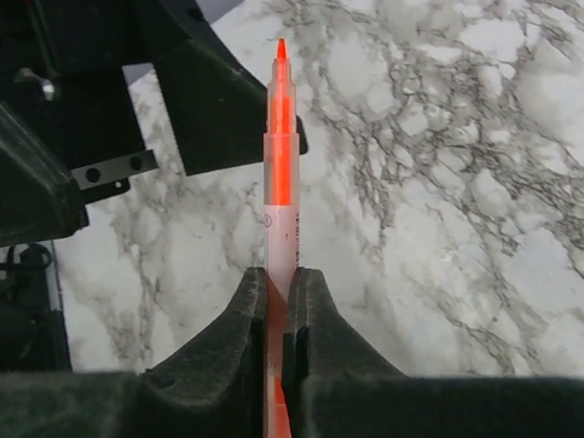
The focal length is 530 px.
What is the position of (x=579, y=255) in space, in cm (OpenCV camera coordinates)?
(17.8, 2.3, 31.6)

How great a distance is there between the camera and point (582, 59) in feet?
1.231

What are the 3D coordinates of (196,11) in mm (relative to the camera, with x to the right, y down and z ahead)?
(-39, -84, 213)

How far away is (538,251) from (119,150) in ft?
0.847

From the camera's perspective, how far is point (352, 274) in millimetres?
381

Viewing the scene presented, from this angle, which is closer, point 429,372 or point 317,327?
point 317,327

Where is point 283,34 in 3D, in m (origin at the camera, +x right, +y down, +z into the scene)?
(-0.008, -0.191, 0.540)

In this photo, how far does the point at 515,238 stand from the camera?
13.35 inches

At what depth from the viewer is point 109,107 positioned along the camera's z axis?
0.724 ft

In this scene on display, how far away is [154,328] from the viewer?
1.446 feet

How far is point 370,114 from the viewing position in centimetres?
44.1

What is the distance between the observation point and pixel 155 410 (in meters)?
0.040

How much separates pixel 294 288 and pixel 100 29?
147 millimetres

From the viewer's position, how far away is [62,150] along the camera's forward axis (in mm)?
202

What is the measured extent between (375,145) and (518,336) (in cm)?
18.5

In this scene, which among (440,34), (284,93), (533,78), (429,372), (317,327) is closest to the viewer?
(317,327)

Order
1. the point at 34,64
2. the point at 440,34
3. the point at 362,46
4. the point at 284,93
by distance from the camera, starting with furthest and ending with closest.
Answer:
the point at 362,46, the point at 440,34, the point at 34,64, the point at 284,93

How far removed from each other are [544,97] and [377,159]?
131 millimetres

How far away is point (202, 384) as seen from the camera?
7.1cm

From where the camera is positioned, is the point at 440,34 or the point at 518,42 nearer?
the point at 518,42

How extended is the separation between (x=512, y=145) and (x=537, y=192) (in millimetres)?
43

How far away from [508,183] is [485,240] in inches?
1.77

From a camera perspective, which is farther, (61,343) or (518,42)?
(61,343)
